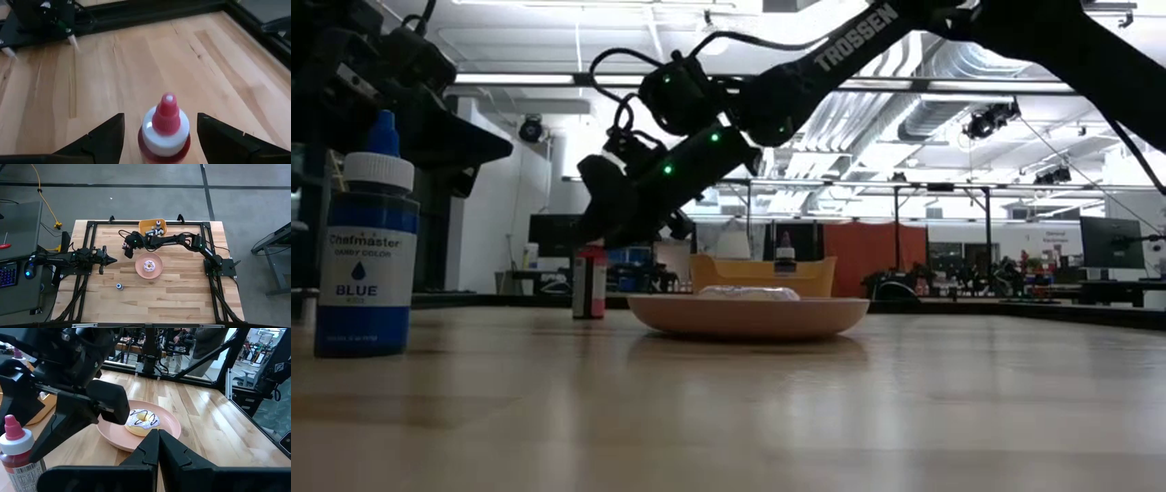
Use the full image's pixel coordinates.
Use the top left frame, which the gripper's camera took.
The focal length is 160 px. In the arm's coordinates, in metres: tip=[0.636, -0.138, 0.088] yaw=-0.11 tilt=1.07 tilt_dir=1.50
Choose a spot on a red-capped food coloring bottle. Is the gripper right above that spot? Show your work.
Red-capped food coloring bottle: at (165, 136)
Going straight down, the gripper lands at: (162, 159)
Offset right in the picture ≈ 0.001 m
Offset up in the picture ≈ -0.019 m (measured parallel to the ground, though from here the point appears above the landing spot)
Picture right, in the arm's axes = (cos(yaw), sin(yaw)) = (cos(-0.11), sin(-0.11)) = (0.994, -0.110)
Picture up, in the arm's axes = (-sin(yaw), cos(yaw)) = (0.110, 0.994)
Move = offset right · picture right + offset up · picture up = 0.001 · (0.994, -0.110) + (-0.019) · (0.110, 0.994) = (-0.001, -0.019) m
New position = tip + move = (0.636, -0.138) + (-0.001, -0.019) = (0.635, -0.157) m
Distance to move = √((-0.001)² + (-0.019)²) = 0.019 m
Lined up (within 0.02 m)? 0.019 < 0.02, so yes
